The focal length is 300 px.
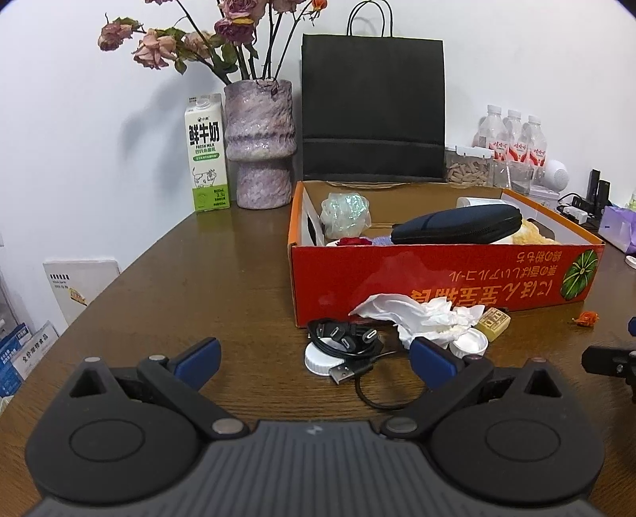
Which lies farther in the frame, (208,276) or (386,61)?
(386,61)

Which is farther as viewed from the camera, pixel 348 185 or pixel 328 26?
pixel 328 26

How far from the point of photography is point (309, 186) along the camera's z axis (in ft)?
1.325

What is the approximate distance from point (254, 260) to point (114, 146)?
594 millimetres

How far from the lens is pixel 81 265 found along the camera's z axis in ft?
2.458

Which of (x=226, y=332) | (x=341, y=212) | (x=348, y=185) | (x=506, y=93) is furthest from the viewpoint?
(x=506, y=93)

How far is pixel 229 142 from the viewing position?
49.9 cm

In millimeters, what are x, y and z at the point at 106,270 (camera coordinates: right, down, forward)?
(-644, 14, 754)

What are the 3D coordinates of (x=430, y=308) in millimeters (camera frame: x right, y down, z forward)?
(81, 30, 198)

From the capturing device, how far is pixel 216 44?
1.294 ft

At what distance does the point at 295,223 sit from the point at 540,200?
0.549 meters

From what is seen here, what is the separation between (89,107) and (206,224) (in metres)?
0.560

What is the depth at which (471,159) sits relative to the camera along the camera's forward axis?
48.3 centimetres

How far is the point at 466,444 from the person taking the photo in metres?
0.048

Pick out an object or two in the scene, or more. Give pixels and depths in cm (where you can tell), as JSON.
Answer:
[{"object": "red box", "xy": [437, 274], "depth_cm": 20.8}, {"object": "black cable", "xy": [350, 342]}]

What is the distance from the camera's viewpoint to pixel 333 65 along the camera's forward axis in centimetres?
42.9

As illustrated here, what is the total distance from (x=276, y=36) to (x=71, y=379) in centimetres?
66.2

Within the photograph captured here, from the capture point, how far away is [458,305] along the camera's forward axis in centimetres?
22.4
